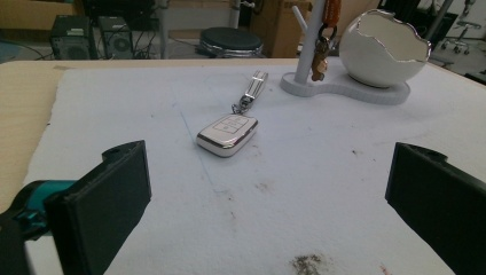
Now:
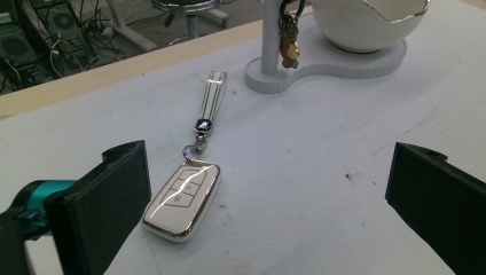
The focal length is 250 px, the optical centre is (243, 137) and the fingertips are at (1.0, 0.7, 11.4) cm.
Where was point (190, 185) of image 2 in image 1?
[236, 123]
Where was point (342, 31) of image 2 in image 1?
[361, 65]
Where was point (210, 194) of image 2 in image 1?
[250, 131]
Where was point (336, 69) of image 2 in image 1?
[352, 91]
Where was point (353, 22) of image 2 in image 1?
[370, 58]
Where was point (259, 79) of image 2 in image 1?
[292, 83]
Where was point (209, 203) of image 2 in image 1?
[247, 138]
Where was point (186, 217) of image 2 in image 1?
[231, 138]
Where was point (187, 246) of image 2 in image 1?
[226, 161]
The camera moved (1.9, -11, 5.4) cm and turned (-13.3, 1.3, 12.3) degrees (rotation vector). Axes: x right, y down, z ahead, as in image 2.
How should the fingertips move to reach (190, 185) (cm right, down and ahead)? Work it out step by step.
In image 1: (236, 123)
Lens distortion: small
With the camera's turn undone = (236, 123) rotated by (13.3, -1.3, -12.3) degrees = (221, 66)
Disparity in y = 66 - 185 = -119 px
Pixels from centre = 66 - 137 = -71 px
Depth = (focal length * move down - pixels from centre * move ahead) / disparity = (250 * (-11) - (-71) * 5.4) / (-119) = (-2750 - (-383.4)) / (-119) = -2366.6 / (-119) = 19.9 cm
Right of the camera = (x - centre x) * depth / focal length = (190 - 243) * 19.9 / 250 = -4.2 cm
Down from the camera = (y - centre y) * depth / focal length = (185 - 137) * 19.9 / 250 = 3.8 cm
Offset = (right, down, depth) - fingertips = (-4.2, 3.8, 19.9) - (1.0, 0.7, 11.4) = (-5.2, 3.1, 8.5) cm
Between the fingers? no
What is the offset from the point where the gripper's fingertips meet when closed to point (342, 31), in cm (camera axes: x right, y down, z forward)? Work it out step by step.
In image 1: (361, 65)
Lens distortion: small
With the camera's turn undone = (361, 65) rotated by (13.3, -1.3, -12.3) degrees = (341, -29)
Disparity in y = -29 - 31 = -60 px
Pixels from centre = -29 - 137 = -166 px
Depth = (focal length * move down - pixels from centre * move ahead) / disparity = (250 * (-11) - (-166) * 5.4) / (-60) = (-2750 - (-896.4)) / (-60) = -1853.6 / (-60) = 30.9 cm
Right of the camera: about 12.3 cm
Down from the camera: about -13.2 cm
Offset = (right, down, depth) - fingertips = (12.3, -13.2, 30.9) - (1.0, 0.7, 11.4) = (11.3, -13.9, 19.5) cm
Between the fingers? no
